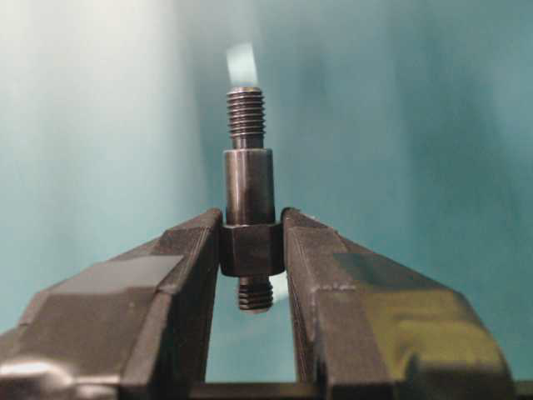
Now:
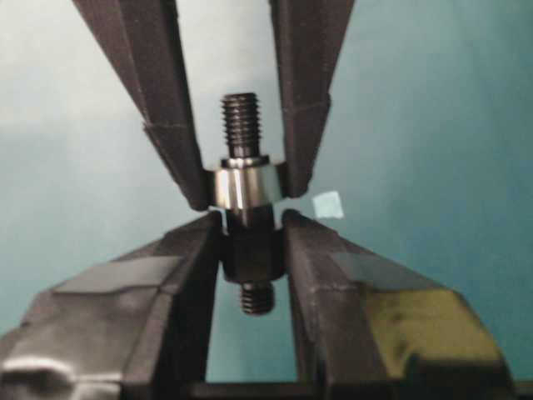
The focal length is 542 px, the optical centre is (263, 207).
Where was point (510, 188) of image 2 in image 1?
[426, 59]
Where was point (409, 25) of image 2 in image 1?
out of view
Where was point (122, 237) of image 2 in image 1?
[34, 110]
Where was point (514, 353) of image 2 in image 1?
[412, 220]
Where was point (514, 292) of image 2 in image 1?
[418, 163]
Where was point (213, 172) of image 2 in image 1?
moved
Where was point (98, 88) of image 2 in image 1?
out of view
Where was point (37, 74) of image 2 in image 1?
out of view
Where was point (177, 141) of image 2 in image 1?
moved
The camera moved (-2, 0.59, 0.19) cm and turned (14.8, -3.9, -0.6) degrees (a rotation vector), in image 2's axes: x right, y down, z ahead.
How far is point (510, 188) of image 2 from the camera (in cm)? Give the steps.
Same point in image 1: (426, 59)
Lens distortion: small
With the camera's turn undone = (426, 59) rotated by (-14.8, 3.9, 0.6) degrees = (461, 203)
Disparity in x = 461 - 510 = -49 px
Pixels from centre = 461 - 263 = 198 px
Depth = (focal length * move right - pixels from centre * move ahead) / disparity = (542 * (-2) - 198 * 0.19) / (-49) = (-1084 - 37.62) / (-49) = -1121.62 / (-49) = 22.9 cm
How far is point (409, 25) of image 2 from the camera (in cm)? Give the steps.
Same point in image 1: out of view, so can't triangulate
Depth: about 27.5 cm
